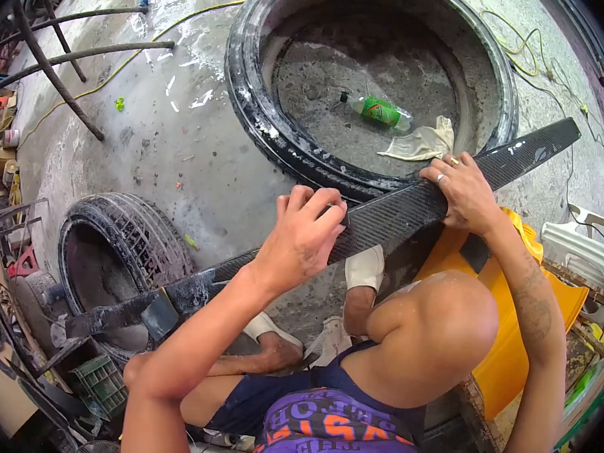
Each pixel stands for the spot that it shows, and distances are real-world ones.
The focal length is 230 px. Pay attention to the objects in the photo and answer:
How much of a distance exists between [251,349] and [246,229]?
443mm

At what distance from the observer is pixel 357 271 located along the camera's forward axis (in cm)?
58.9

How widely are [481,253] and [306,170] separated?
37.8cm

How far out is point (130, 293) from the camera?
0.74 meters

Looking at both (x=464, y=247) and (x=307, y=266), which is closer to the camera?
(x=307, y=266)

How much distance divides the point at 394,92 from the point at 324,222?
52.2 cm

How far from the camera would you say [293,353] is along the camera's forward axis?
2.001ft

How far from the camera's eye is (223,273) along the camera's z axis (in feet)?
1.20

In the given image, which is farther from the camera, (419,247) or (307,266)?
(419,247)

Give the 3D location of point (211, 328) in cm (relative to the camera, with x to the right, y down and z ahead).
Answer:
(-10.5, 12.1, 23.9)

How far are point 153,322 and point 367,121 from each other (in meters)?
0.70

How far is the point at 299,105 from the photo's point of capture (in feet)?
1.84

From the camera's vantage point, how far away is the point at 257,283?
0.27 metres

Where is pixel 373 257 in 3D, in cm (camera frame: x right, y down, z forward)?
(18.7, 8.1, 58.4)

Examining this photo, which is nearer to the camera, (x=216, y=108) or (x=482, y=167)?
(x=482, y=167)

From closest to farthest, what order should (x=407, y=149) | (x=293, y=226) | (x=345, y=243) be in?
1. (x=293, y=226)
2. (x=345, y=243)
3. (x=407, y=149)

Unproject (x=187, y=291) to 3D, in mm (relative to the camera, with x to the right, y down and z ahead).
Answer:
(-211, 120, 379)

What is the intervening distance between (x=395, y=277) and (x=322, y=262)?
17.01 inches

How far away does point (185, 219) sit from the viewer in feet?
2.13

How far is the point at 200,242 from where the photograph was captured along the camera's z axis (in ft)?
2.17

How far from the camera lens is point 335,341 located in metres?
0.56

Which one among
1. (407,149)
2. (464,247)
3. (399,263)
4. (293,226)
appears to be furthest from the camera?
(399,263)

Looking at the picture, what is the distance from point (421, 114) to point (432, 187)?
1.240 feet
